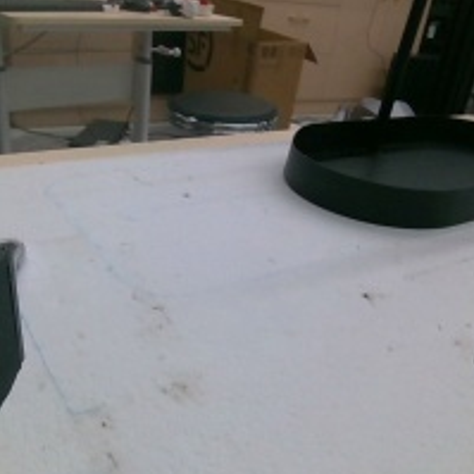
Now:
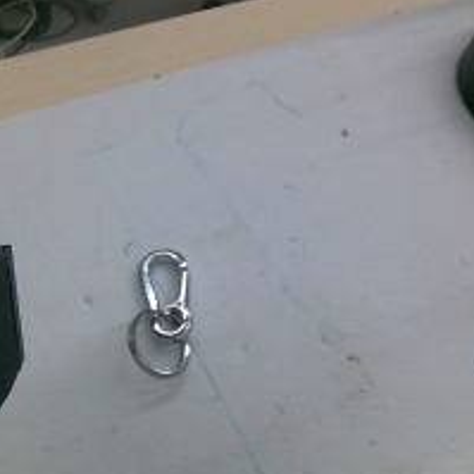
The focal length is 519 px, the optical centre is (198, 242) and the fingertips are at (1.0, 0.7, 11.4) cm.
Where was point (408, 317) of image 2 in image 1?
[214, 287]
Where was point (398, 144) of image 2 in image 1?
[229, 201]
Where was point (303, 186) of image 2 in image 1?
[143, 218]
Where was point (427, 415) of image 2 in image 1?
[217, 342]
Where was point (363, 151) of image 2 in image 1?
[199, 204]
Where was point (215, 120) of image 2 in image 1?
[80, 184]
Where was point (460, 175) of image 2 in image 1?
[277, 218]
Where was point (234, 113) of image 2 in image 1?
[97, 182]
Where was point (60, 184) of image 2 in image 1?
out of view
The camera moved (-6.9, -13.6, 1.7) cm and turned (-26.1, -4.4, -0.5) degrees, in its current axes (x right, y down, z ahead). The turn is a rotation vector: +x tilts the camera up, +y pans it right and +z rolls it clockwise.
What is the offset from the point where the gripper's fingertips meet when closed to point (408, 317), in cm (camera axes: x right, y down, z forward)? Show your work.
Same point in image 1: (214, 287)
Lens distortion: small
Corrected for the turn = (214, 287) rotated by (26.1, 4.4, 0.5) degrees = (258, 41)
Shift in y = 41 − 317 = -276 px
Pixels from centre = 41 − 242 = -201 px
Depth = (focal length × move down − pixels from centre × move ahead) ÷ shift = (519 × (-13.6) − (-201) × 1.7) ÷ (-276) = (-7058.4 − (-341.7)) ÷ (-276) = -6716.7 ÷ (-276) = 24.3 cm
Right of the camera = (x − centre x) × depth ÷ focal length = (408 − 198) × 24.3 ÷ 519 = 9.8 cm
Down from the camera = (y − centre y) × depth ÷ focal length = (317 − 242) × 24.3 ÷ 519 = 3.5 cm
Offset = (right, down, depth) − fingertips = (9.8, 3.5, 24.3) − (1.0, 0.7, 11.4) = (8.8, 2.8, 12.9) cm
Between the fingers? no
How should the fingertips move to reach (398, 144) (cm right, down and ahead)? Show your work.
Same point in image 1: (229, 201)
Lens distortion: small
Corrected for the turn = (229, 201) rotated by (26.1, 4.4, 0.5) degrees = (280, -66)
Shift in y = -66 − 144 = -210 px
Pixels from centre = -66 − 242 = -308 px
Depth = (focal length × move down − pixels from centre × move ahead) ÷ shift = (519 × (-13.6) − (-308) × 1.7) ÷ (-210) = (-7058.4 − (-523.6)) ÷ (-210) = -6534.8 ÷ (-210) = 31.1 cm
Right of the camera ≈ 12.1 cm
Down from the camera ≈ -6.0 cm
Offset = (right, down, depth) − fingertips = (12.1, -6.0, 31.1) − (1.0, 0.7, 11.4) = (11.1, -6.7, 19.7) cm
Between the fingers? no
